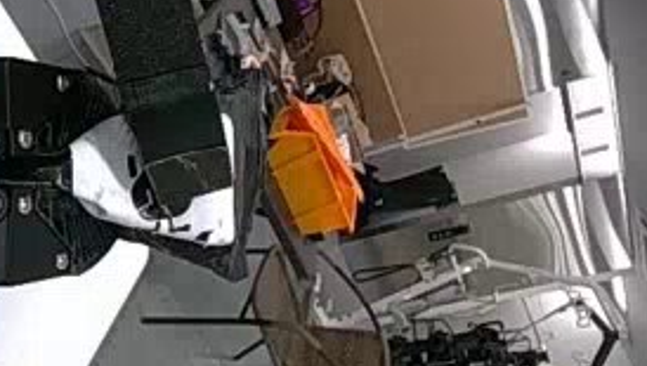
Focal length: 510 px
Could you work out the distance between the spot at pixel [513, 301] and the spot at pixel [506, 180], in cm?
I'd say 110 cm.
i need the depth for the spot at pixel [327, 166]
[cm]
Somewhere near 133 cm.
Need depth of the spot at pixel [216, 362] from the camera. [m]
I'd say 2.26 m.
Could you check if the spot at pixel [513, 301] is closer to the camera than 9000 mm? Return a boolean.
true
